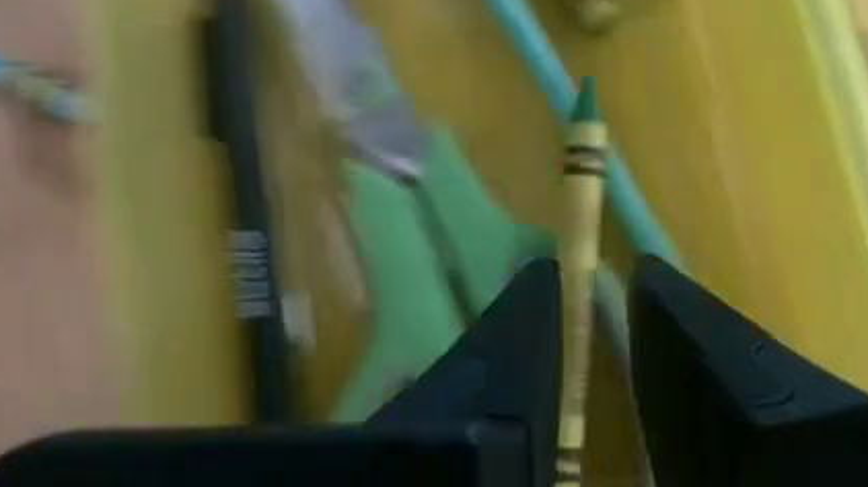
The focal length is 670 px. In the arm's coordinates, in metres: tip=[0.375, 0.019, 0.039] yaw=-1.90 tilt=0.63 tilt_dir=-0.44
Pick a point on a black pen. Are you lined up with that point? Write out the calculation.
Black pen: at (229, 29)
Spot straight below the gripper: (553, 304)
Error right in the image ≈ -0.079 m
Error up in the image ≈ 0.064 m
Image right, in the arm's axes = (cos(yaw), sin(yaw)) = (cos(-1.90), sin(-1.90)) = (-0.323, -0.946)
Image up, in the arm's axes = (-sin(yaw), cos(yaw)) = (0.946, -0.323)
Move = error right × image right + error up × image up = -0.079 × (-0.323, -0.946) + 0.064 × (0.946, -0.323) = (0.086, 0.054) m
New position = tip + move = (0.375, 0.019) + (0.086, 0.054) = (0.461, 0.073) m
Distance to move = √(0.086² + 0.054²) = 0.102 m
Lined up (within 0.02 m)? 0.102 ≥ 0.02, so no
